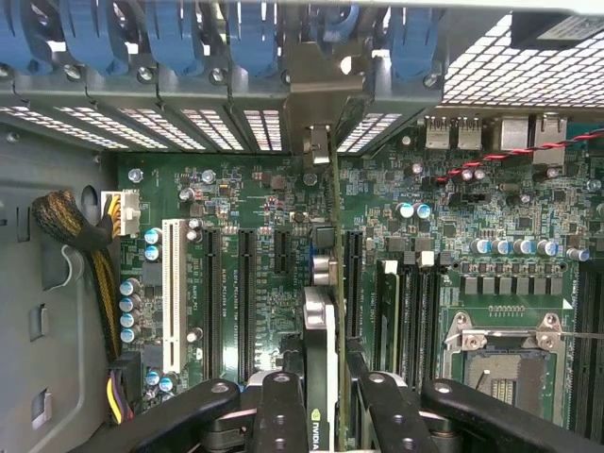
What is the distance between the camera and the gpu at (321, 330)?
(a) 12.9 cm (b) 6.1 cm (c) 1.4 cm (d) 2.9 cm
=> a
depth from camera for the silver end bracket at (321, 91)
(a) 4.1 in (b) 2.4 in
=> a
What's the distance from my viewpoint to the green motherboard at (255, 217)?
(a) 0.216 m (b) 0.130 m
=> a
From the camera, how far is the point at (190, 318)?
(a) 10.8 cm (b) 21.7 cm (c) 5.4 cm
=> b
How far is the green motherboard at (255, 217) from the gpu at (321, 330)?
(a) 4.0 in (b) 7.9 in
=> a
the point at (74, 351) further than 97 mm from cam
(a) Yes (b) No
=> a
